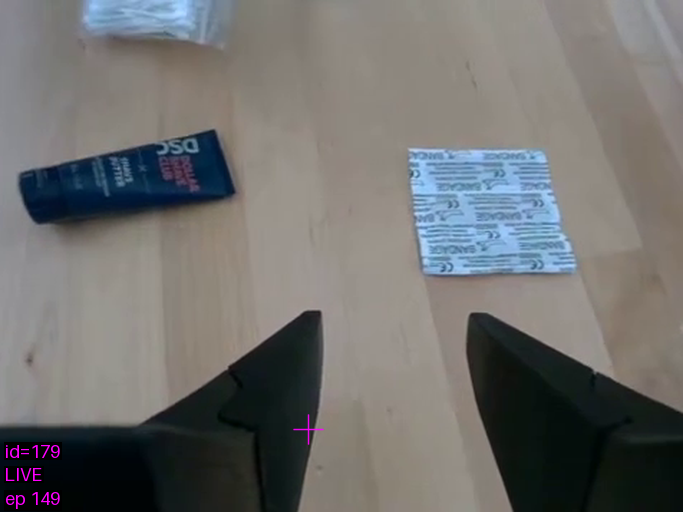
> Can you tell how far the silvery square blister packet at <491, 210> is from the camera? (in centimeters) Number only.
27.8
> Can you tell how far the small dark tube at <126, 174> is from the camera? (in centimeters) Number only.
25.0
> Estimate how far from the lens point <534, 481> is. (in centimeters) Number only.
7.5
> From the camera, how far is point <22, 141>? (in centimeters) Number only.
27.7
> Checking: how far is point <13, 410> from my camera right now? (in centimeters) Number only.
22.5
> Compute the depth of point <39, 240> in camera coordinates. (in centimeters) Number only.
25.6
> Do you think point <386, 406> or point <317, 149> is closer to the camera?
point <386, 406>
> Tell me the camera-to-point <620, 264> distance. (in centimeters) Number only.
27.0
